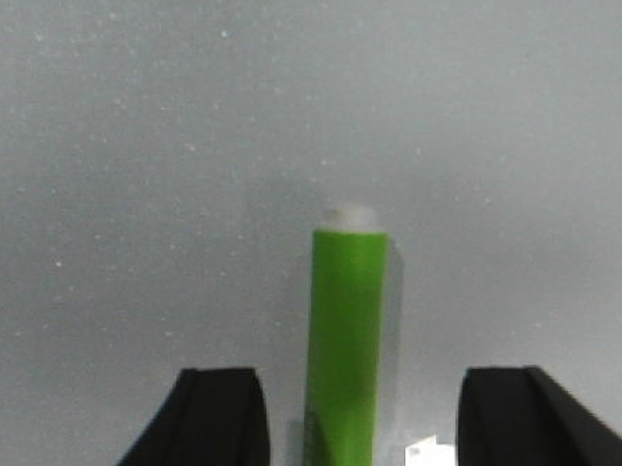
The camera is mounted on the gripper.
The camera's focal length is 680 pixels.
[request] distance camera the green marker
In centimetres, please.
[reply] 13.9
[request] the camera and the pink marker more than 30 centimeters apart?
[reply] Not found.
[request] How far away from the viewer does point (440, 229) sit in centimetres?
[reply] 15.5
